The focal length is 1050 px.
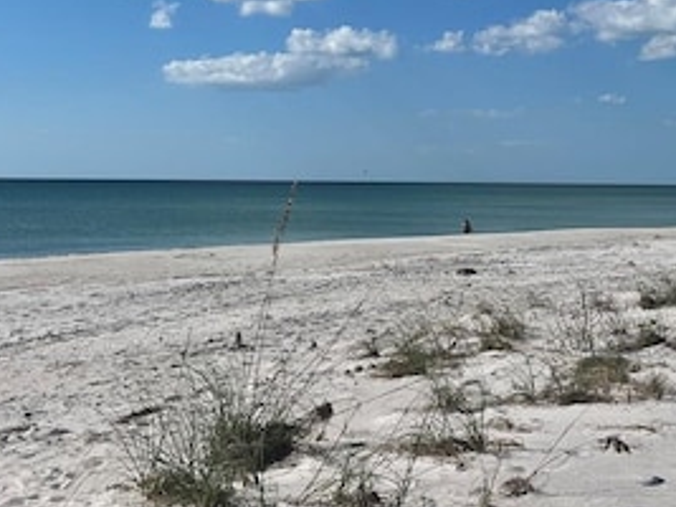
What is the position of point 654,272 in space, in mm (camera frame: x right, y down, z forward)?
(5106, 300, 16939)

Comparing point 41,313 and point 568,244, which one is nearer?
point 41,313

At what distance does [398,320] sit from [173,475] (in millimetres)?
7090

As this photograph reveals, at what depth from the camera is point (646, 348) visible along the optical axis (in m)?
9.07

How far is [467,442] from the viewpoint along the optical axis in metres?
6.11

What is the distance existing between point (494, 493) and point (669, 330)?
503cm

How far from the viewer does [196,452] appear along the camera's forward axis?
627 centimetres

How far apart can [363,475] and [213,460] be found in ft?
2.83

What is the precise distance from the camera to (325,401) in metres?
7.89

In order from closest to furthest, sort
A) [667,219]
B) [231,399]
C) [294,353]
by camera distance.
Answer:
1. [231,399]
2. [294,353]
3. [667,219]

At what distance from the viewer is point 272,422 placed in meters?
6.67

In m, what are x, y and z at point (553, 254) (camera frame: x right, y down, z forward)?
(4.72, 0.02, 23.07)

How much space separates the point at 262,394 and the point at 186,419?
820 mm

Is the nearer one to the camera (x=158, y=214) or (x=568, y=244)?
(x=568, y=244)

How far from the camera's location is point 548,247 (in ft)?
85.8

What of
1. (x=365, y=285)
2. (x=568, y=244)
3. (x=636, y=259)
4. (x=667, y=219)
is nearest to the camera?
(x=365, y=285)

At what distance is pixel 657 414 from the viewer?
681 centimetres

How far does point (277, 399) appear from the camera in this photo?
773 cm

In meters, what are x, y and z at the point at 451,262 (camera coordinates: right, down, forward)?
(2.33, 0.17, 21.53)

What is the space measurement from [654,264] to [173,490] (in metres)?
15.2

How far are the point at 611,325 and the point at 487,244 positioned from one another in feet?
61.0

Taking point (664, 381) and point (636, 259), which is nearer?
point (664, 381)

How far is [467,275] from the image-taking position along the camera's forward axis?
18.4 m
